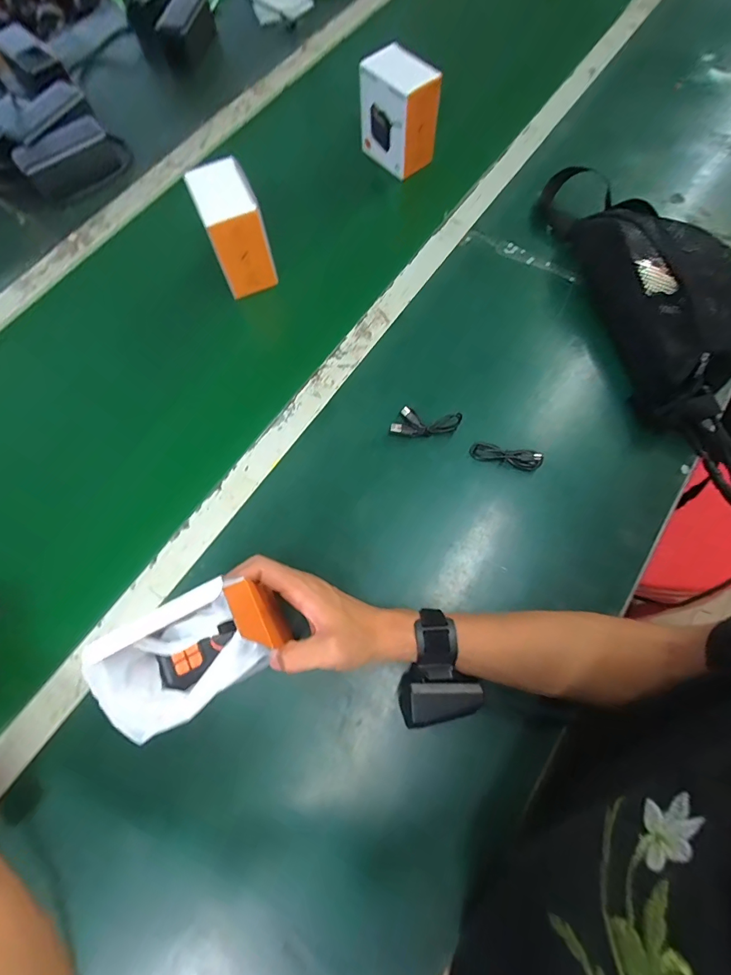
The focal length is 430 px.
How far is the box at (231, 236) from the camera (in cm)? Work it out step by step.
Edge pixels: (207, 163), (262, 292)
Physical size ≈ 18.2 cm
Size in the image = √((262 - 207)² + (292 - 163)²) = 140 px
Depth = focal length × physical size / size in the image = 430 × 18.2 / 140 = 55.9 cm
